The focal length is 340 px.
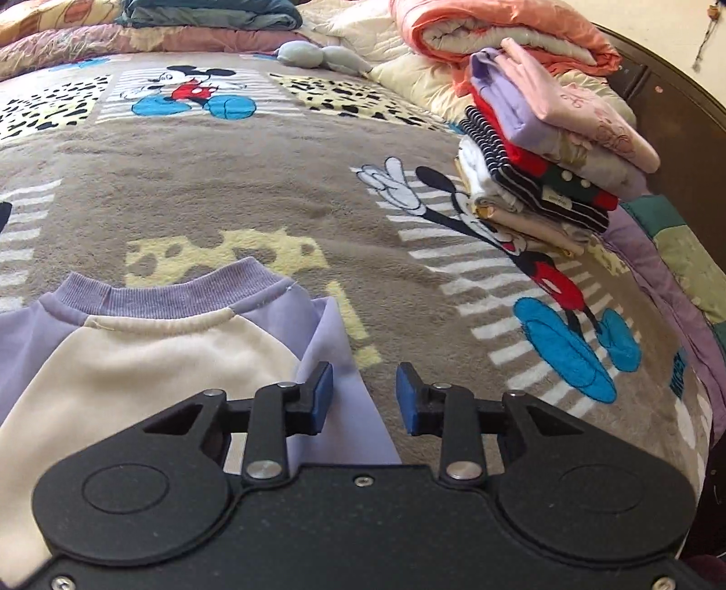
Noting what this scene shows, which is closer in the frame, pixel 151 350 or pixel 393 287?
pixel 151 350

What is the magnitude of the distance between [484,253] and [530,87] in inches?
7.31

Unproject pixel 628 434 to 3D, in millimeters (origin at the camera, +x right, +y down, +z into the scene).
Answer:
(232, 125, 210)

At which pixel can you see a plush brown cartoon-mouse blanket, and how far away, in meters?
(227, 191), 0.258 meters

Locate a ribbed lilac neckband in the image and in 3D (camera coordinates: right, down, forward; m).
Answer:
[173,295], at (-0.110, 0.002, 0.173)

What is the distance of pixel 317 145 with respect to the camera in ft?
1.213

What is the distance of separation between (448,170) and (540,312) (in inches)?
10.08

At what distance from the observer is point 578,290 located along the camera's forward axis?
0.349m

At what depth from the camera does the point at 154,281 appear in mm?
178

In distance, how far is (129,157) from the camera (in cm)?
25.0

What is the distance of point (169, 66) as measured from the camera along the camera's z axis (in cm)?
50.8

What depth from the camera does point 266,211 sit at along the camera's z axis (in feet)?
0.843

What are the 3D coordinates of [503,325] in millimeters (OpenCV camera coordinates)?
(111, 27, 254)

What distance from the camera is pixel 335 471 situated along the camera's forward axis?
5.8 cm

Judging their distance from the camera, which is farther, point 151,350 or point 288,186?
point 288,186

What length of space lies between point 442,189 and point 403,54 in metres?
0.720

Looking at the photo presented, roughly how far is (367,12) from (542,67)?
0.923 meters

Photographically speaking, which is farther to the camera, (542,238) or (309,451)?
(542,238)

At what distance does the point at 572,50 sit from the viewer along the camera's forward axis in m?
0.559
